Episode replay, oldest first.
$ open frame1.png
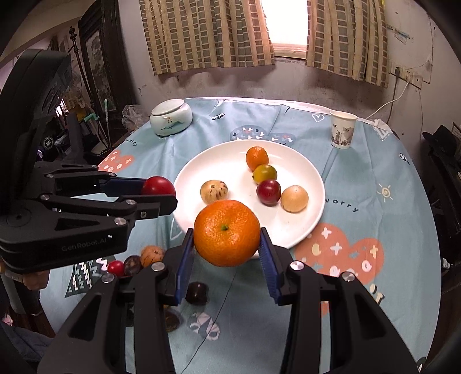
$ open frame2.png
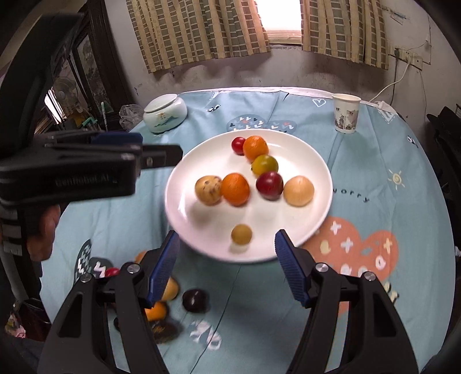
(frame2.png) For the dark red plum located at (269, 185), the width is 39 mm.
